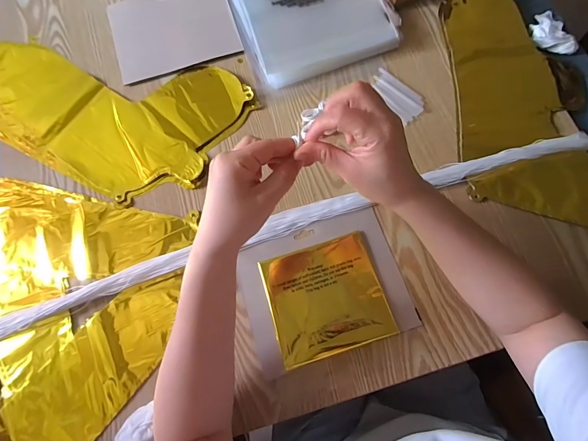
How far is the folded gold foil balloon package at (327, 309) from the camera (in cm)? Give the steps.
Endpoints: (272, 318), (380, 282)
Real size ≈ 13.8 cm
Size in pixels = sqrt((380 - 272)^2 + (318 - 282)^2) = 114 px
Focal length ≈ 340 px
Distance = focal length * real size / size in pixels = 340 * 13.8 / 114 = 41.2 cm
